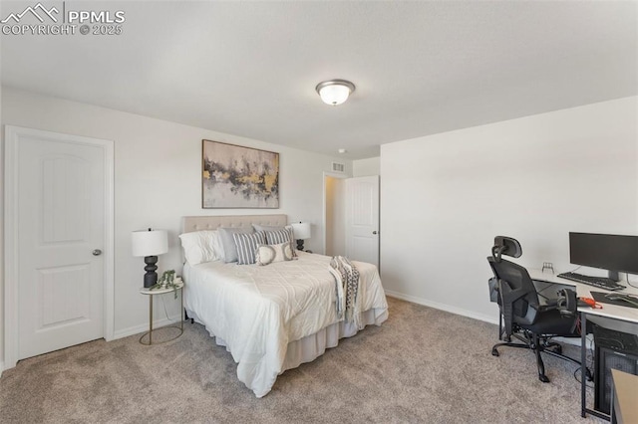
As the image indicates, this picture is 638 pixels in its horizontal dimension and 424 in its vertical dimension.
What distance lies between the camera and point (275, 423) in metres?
1.75

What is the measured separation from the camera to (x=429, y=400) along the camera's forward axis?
1.97 metres

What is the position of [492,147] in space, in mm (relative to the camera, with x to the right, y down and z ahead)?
(2094, -774, 3297)

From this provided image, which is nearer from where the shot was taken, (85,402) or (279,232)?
(85,402)

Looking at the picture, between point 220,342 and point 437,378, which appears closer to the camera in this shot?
point 437,378

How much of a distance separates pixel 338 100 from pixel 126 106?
2.21 meters

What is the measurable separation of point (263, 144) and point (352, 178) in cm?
181

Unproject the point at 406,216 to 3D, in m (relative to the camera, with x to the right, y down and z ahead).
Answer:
(1.31, 0.07, 4.13)

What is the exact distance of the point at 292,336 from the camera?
2.23m

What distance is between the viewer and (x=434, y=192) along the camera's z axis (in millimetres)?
3820

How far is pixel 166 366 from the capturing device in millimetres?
2375

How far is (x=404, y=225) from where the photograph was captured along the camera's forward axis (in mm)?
4152

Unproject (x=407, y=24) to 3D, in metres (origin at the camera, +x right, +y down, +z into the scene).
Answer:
(0.49, -1.05, 1.53)

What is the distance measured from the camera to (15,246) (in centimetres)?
238

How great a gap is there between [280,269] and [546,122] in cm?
324

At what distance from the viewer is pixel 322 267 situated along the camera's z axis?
299 cm

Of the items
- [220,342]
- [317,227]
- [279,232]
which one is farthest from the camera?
[317,227]

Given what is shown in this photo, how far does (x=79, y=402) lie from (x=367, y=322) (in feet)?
8.34

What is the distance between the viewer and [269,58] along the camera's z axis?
188cm

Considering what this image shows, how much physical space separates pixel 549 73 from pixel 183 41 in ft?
8.54

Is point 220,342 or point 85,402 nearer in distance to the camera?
point 85,402

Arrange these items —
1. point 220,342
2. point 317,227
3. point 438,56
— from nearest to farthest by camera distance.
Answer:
point 438,56 → point 220,342 → point 317,227

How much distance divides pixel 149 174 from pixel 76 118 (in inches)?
31.0
